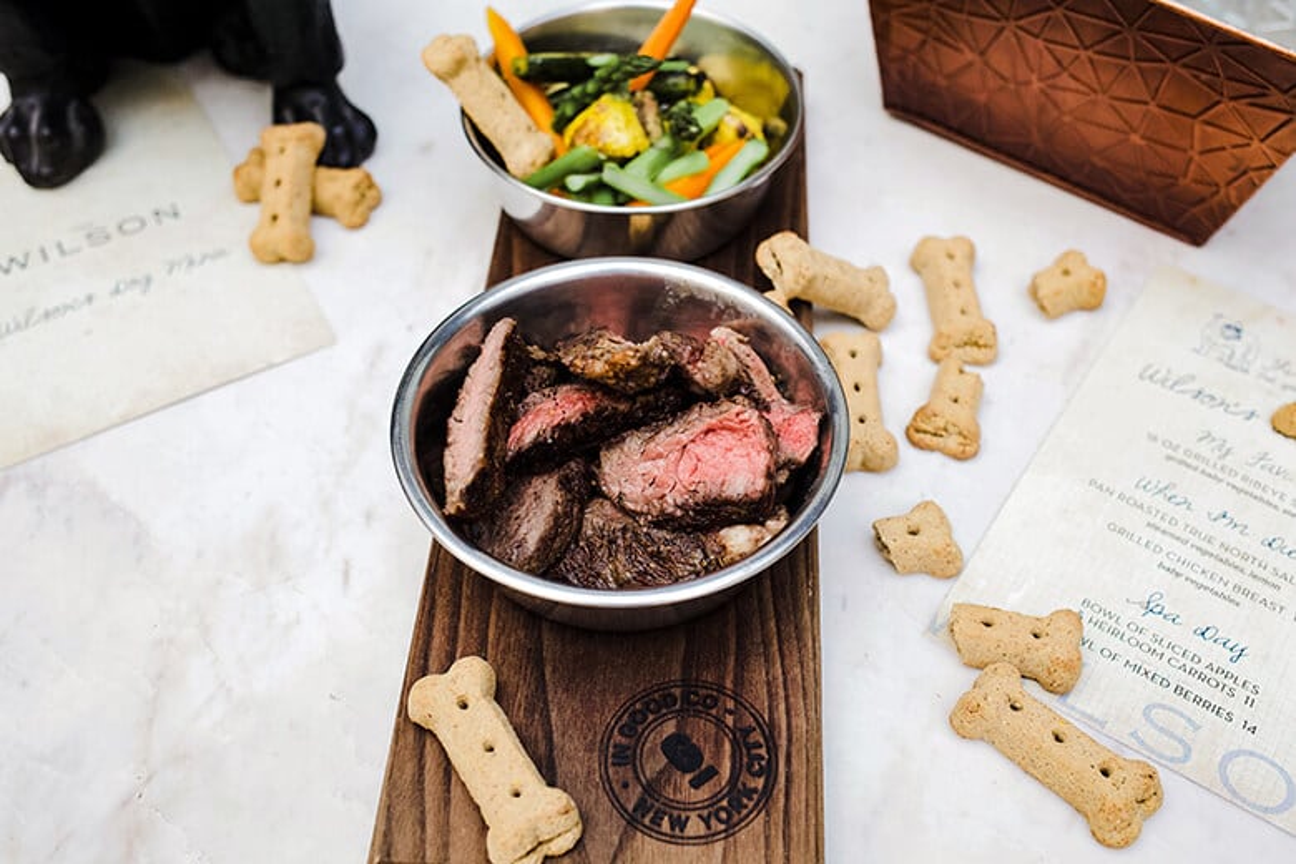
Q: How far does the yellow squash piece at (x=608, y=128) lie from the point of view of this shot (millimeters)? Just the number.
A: 651
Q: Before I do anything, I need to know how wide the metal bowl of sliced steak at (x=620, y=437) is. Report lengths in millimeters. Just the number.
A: 145
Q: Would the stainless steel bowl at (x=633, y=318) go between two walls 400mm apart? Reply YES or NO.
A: YES
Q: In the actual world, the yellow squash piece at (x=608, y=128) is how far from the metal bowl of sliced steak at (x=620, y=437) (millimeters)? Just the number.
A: 161
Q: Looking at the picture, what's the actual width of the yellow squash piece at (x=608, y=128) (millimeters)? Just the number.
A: 31
